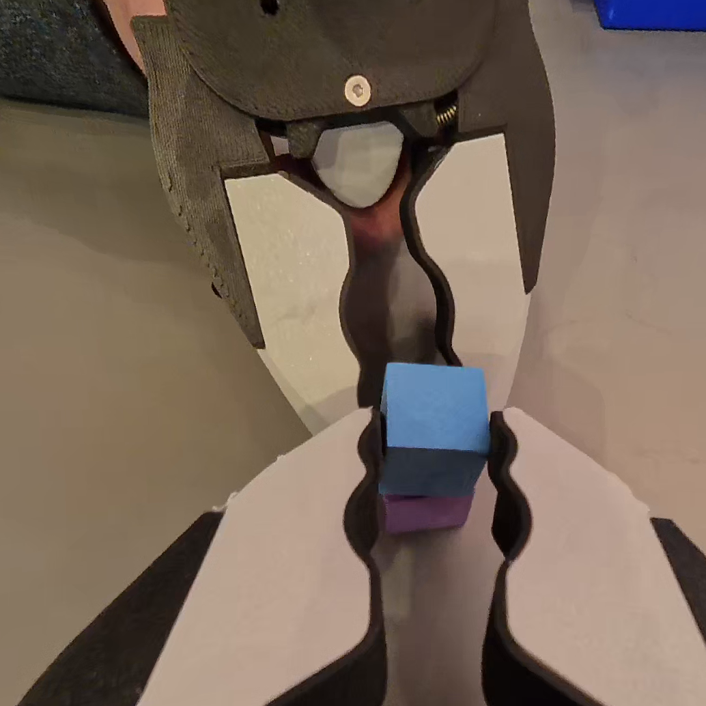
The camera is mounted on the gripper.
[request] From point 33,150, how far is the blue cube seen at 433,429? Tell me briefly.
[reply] About 253 mm apart.
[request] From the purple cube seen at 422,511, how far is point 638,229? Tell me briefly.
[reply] About 167 mm apart.
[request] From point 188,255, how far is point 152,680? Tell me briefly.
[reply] About 202 mm apart.
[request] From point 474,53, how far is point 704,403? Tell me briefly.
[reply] About 136 mm apart.
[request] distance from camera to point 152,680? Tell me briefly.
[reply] It's roughly 64 mm from the lens.
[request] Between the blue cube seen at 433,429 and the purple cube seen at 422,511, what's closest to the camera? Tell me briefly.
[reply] The blue cube.
